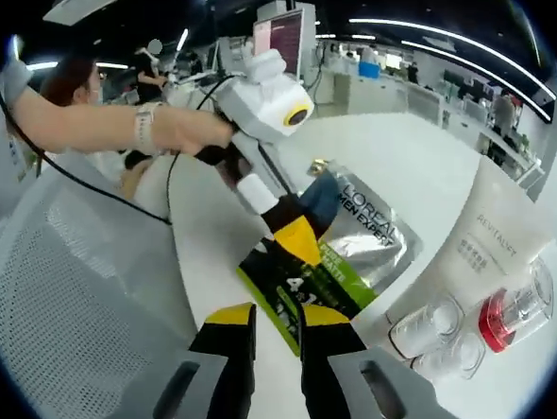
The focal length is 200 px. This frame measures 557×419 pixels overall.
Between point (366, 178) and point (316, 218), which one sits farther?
point (366, 178)

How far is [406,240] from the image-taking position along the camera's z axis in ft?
0.457

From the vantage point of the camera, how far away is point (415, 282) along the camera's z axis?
0.120m

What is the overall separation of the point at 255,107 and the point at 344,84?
3435mm

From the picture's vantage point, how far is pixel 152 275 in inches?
8.77

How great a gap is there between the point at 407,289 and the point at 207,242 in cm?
24.5

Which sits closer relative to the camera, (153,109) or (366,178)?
(153,109)

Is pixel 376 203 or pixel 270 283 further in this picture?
pixel 270 283

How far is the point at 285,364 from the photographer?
5.86 inches

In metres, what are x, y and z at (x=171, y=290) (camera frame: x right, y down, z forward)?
(-0.136, 0.102, 0.213)

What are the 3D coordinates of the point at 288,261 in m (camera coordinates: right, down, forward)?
(0.009, 0.050, 0.187)

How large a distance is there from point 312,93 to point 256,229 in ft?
11.796

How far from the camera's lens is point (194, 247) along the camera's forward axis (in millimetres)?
256

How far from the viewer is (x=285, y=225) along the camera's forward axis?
16.2 cm

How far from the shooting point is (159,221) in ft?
0.925

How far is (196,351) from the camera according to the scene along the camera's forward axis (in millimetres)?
60

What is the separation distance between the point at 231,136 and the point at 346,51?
4854 millimetres
